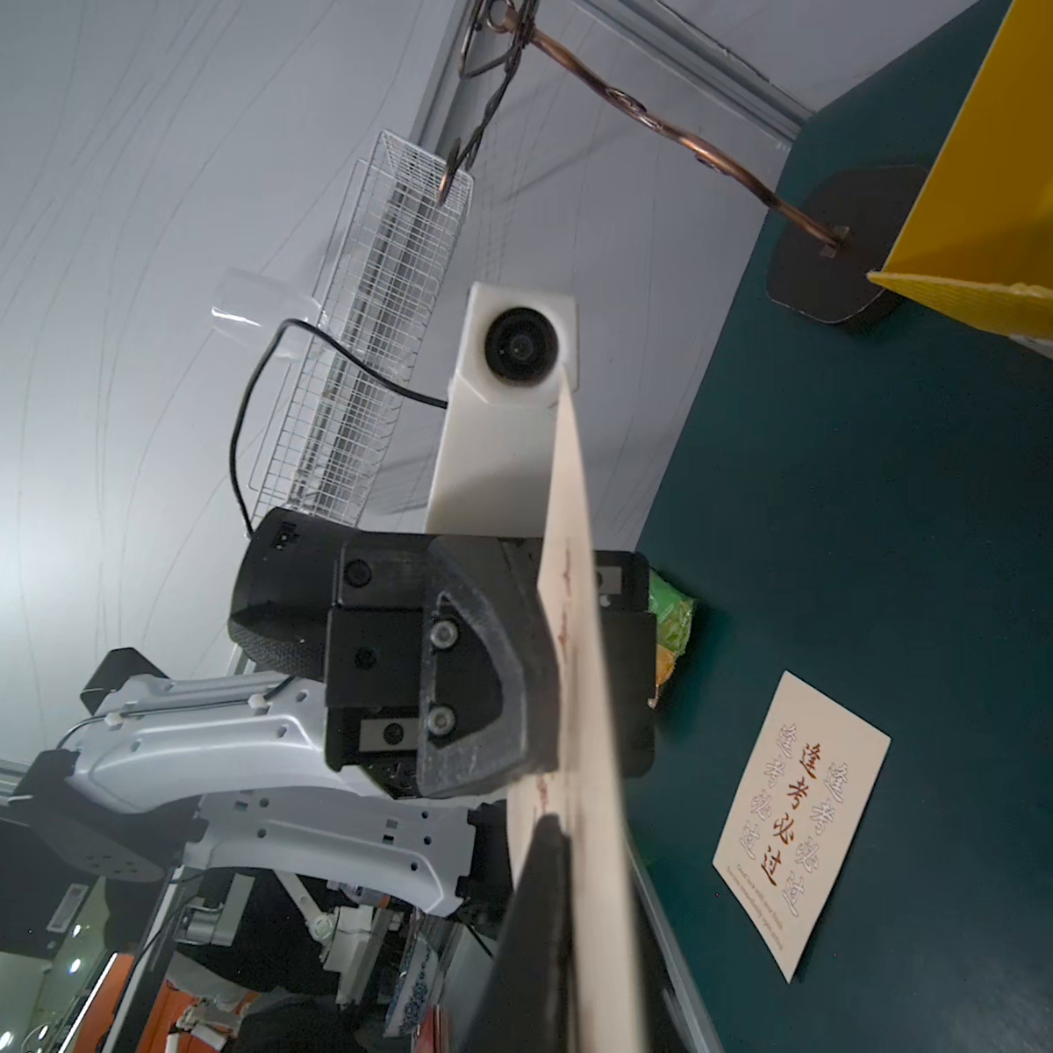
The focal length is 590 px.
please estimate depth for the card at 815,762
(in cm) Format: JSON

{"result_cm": 36.6}

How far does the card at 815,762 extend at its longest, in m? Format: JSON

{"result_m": 0.137}

